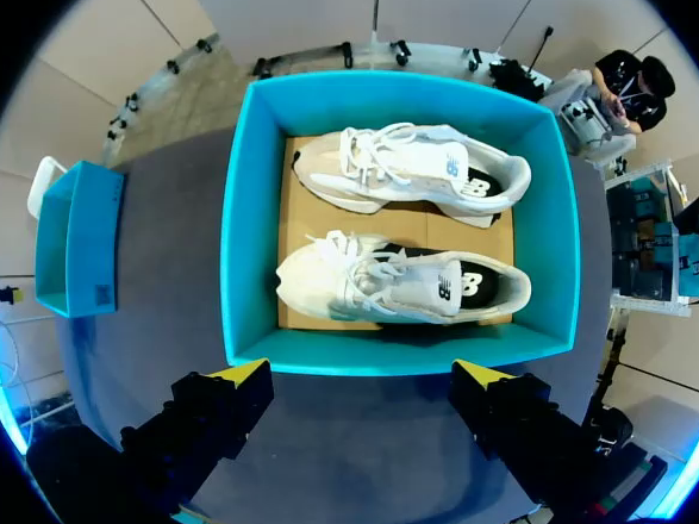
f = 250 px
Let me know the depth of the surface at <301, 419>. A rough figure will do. Around 0.34 metres.
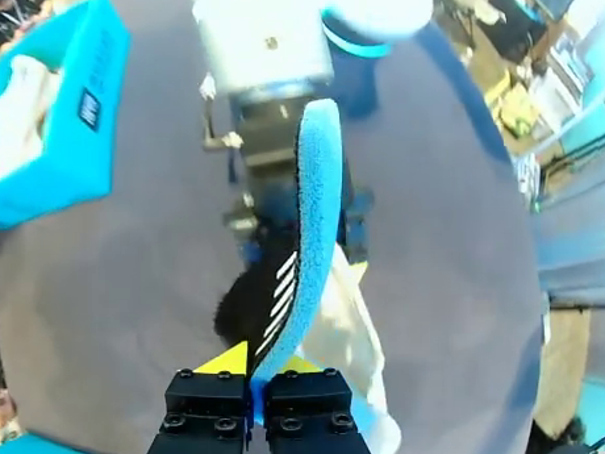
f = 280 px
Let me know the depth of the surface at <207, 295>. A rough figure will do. Around 0.30 metres.
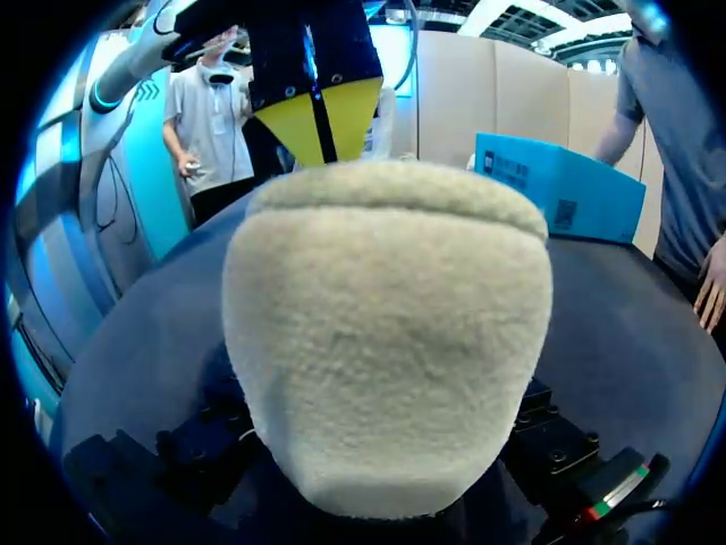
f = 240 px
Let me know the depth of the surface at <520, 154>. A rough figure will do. Around 0.34 metres.
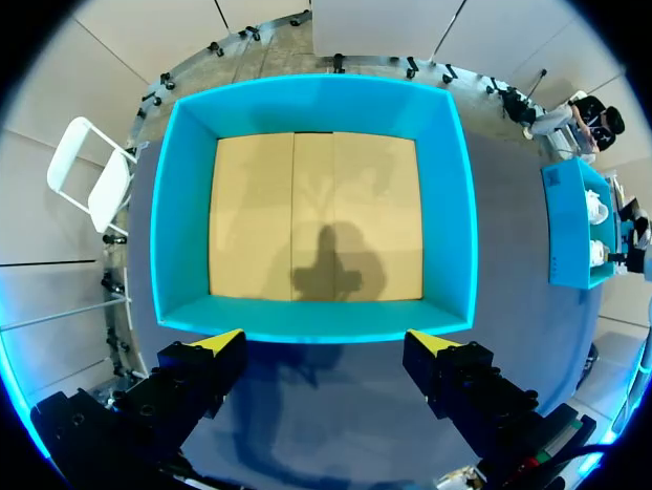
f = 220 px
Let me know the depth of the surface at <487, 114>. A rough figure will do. Around 1.15 metres.
